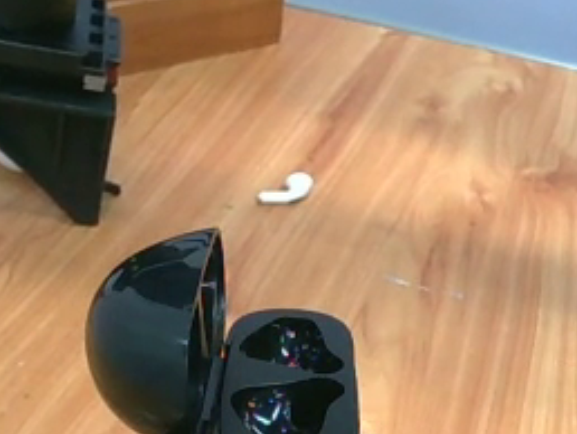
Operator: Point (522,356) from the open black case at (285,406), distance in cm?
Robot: 30.9 cm
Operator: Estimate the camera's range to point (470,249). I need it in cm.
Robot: 47.2 cm
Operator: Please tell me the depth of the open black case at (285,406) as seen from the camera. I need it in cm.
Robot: 12.1 cm
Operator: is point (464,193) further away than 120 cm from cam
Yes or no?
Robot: no
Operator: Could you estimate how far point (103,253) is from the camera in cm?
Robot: 44.7 cm
